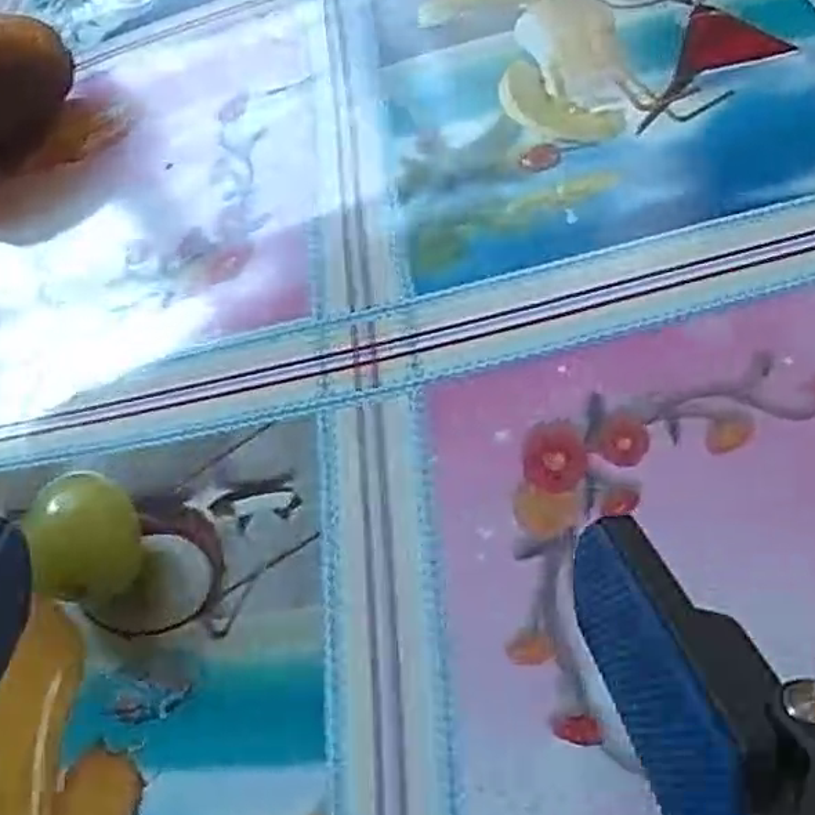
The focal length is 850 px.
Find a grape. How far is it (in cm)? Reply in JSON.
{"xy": [82, 524], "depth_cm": 15.0}
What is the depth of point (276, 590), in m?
0.147
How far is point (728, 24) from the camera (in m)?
0.189
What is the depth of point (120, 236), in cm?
22.1
